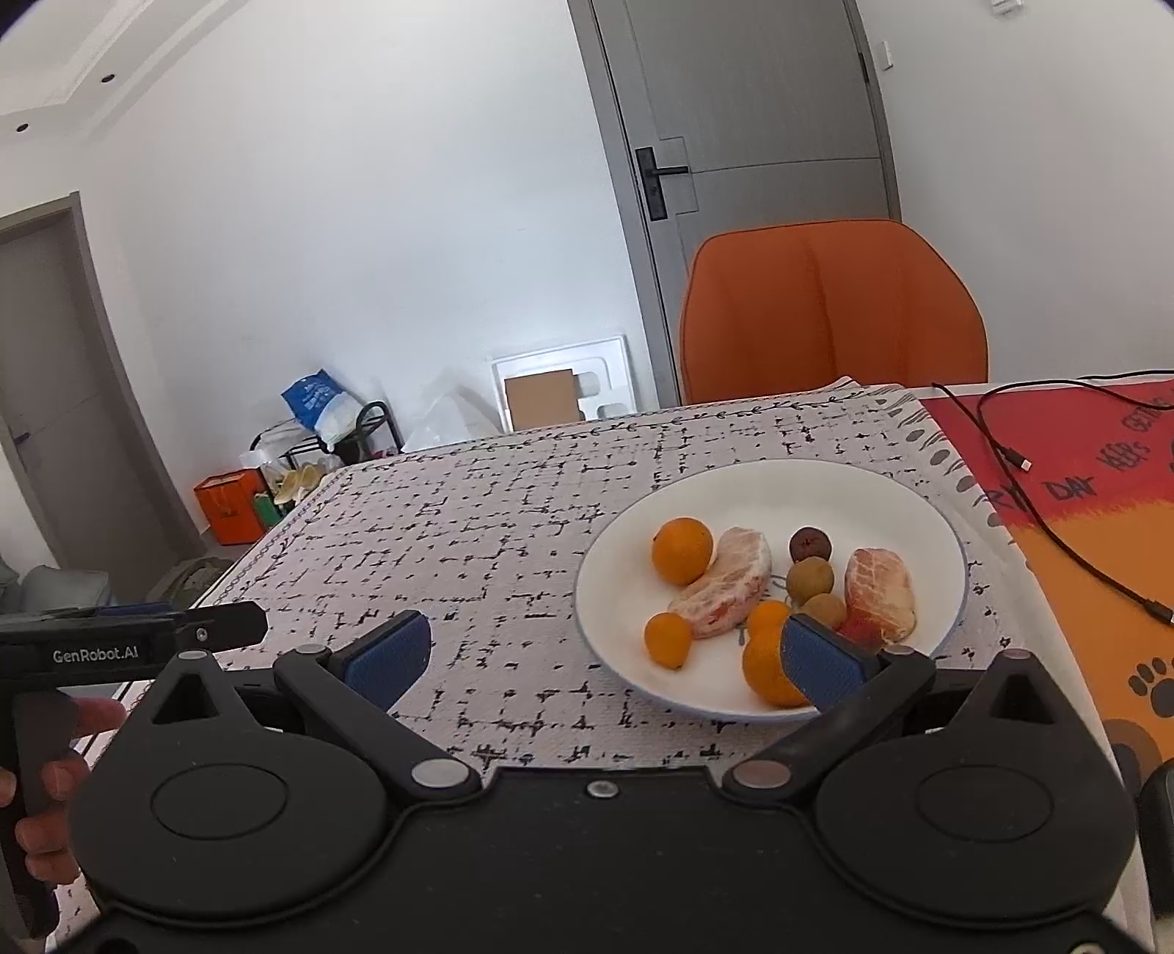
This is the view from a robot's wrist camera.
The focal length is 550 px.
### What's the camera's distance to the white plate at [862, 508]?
30.2 centimeters

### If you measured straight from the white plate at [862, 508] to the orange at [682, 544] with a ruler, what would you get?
11.3 centimeters

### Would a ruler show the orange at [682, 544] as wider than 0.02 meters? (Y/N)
Y

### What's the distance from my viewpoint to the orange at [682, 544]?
29.9 centimeters

